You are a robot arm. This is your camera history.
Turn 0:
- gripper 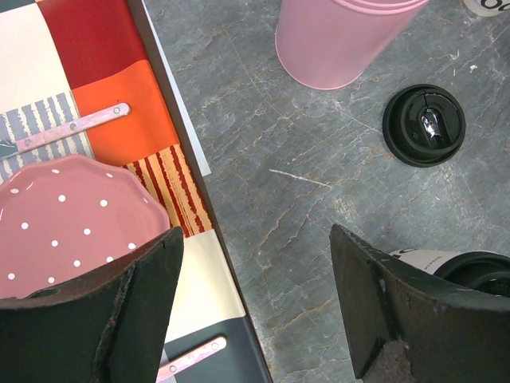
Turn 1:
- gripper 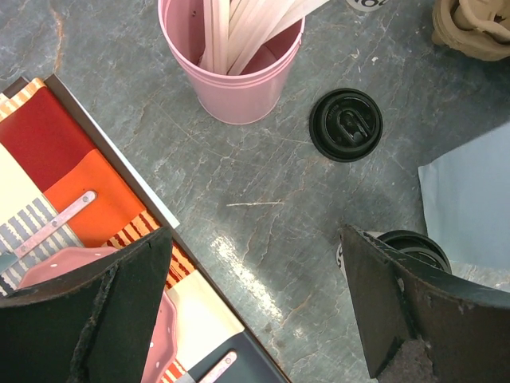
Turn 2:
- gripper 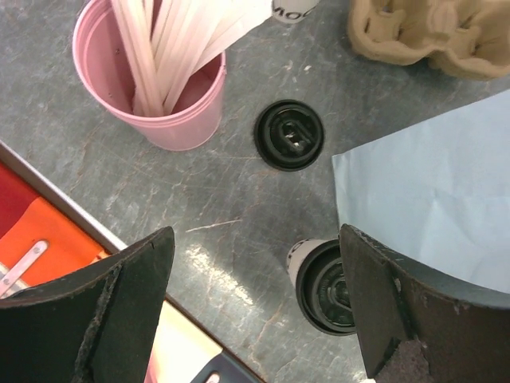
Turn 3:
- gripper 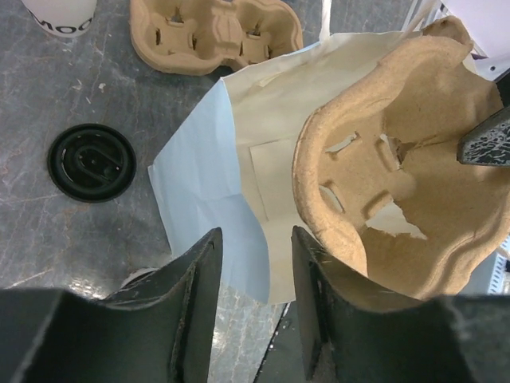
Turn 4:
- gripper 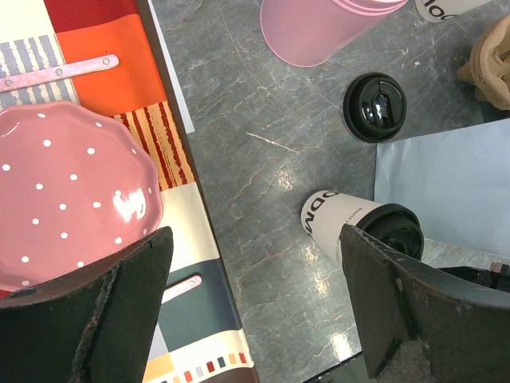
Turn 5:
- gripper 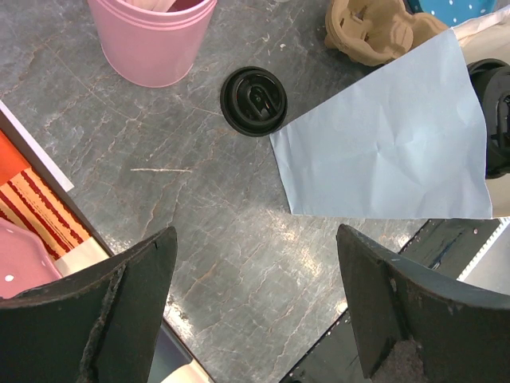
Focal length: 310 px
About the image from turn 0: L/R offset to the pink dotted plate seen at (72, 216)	left by 0.183 m
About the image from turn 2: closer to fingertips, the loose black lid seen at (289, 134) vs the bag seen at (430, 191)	the bag
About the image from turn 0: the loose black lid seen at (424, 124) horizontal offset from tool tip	right by 0.171 m
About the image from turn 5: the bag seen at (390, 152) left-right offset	right by 0.098 m
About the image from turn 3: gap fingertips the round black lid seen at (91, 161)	0.267 m
